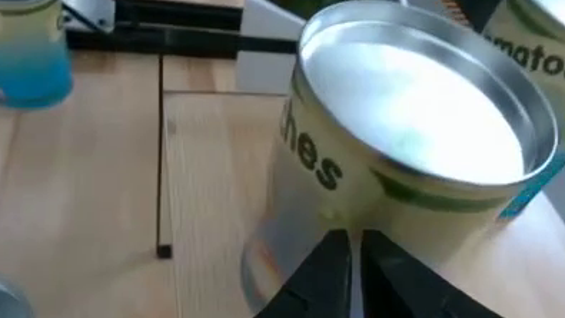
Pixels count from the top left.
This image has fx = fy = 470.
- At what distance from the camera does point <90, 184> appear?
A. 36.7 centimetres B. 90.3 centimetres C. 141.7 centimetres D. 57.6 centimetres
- A. 36.7 centimetres
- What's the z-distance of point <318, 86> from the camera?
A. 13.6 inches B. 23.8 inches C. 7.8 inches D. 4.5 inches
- D. 4.5 inches
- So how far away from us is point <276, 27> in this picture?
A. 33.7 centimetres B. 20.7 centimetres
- A. 33.7 centimetres
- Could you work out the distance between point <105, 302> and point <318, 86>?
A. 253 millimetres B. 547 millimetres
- A. 253 millimetres
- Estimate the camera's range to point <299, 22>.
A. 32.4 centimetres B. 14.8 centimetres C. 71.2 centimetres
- A. 32.4 centimetres
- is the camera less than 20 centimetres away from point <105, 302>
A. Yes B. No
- B. No
